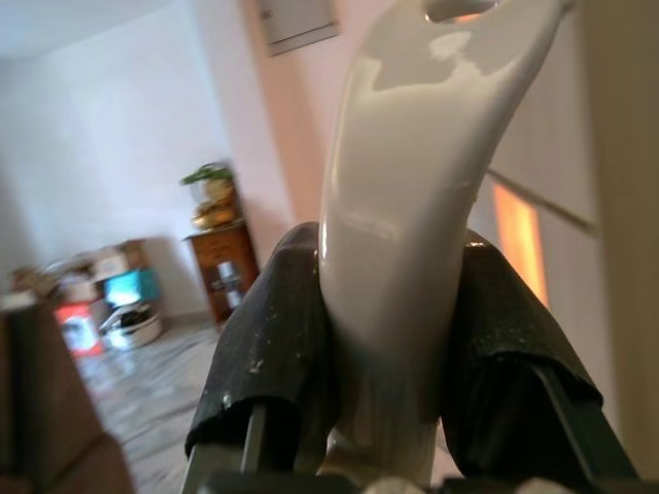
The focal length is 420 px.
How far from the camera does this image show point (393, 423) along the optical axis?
6.6 cm

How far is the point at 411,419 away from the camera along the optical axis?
2.61 inches

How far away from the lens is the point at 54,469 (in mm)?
843

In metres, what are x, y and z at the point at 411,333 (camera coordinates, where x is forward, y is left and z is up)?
(0.060, -0.012, -0.013)

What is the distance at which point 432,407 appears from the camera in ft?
0.218

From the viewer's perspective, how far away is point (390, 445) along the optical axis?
68 mm

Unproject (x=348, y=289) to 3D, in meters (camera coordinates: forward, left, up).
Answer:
(0.060, -0.003, -0.007)

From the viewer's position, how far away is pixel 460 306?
0.202 ft

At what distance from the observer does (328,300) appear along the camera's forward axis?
62 millimetres

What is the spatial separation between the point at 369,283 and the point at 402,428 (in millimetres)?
27

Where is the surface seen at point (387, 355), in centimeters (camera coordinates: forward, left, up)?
(6.2, -0.8, -1.7)

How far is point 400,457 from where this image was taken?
0.226 ft

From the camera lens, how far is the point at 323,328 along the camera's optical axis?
62 millimetres
